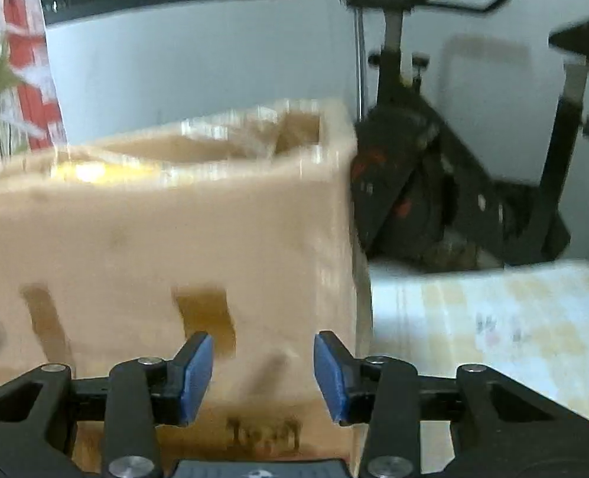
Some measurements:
Question: Which is closest to the camera between the point at [523, 202] and the point at [404, 94]?
Answer: the point at [523, 202]

Question: Estimate the distance between the camera and the point at [191, 86]. Give it in m.
Answer: about 1.289 m

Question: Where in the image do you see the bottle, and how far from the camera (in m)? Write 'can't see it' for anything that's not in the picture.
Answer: can't see it

Question: Length of the straight line joining the point at [283, 15] and the exercise bike at [472, 174] (m)? Write 'can't see it' for anything that's not in the picture.
Answer: about 0.887 m

